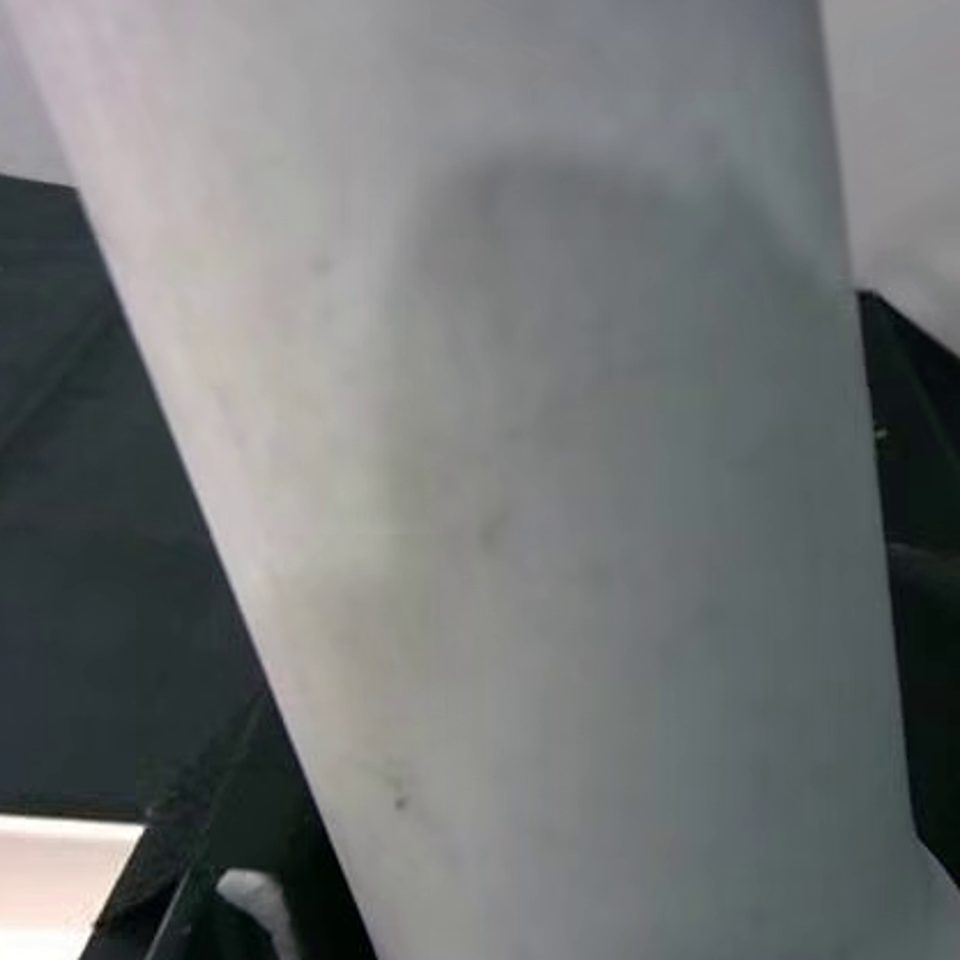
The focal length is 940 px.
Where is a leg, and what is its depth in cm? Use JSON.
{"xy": [530, 521], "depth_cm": 5.1}
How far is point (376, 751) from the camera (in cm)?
5.5
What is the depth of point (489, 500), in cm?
5.1
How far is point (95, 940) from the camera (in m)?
0.057
